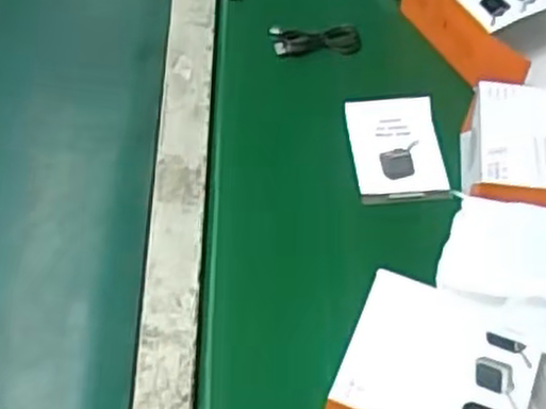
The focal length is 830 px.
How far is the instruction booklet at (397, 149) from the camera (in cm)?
67.0
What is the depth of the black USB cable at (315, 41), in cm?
72.4
